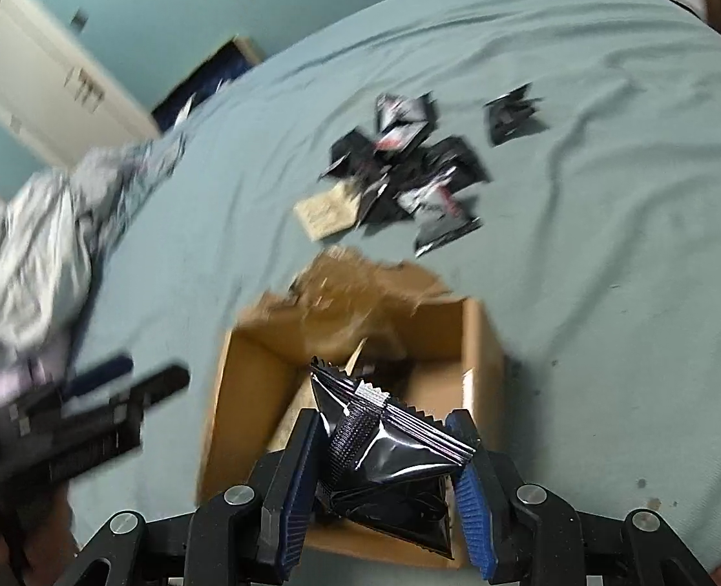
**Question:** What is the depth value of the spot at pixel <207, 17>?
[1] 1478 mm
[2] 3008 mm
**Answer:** 1

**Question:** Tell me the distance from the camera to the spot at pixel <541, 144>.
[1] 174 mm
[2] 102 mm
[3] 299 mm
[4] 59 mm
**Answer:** 3

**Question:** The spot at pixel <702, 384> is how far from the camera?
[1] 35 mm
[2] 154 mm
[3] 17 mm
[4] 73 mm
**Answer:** 2

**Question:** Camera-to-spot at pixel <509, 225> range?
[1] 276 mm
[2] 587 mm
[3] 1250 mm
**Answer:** 1

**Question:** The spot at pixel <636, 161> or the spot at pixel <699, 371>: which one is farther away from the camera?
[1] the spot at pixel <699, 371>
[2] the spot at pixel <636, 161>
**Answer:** 2

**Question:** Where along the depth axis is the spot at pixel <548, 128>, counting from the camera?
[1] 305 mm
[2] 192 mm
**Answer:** 1

